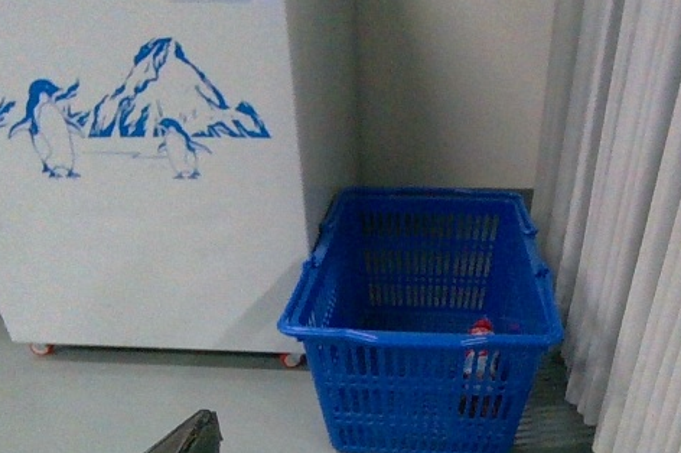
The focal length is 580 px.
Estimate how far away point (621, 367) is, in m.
0.685
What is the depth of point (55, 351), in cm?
97.0
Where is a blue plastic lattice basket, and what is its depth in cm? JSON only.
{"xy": [403, 400], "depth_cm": 74.9}
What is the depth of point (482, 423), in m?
0.759
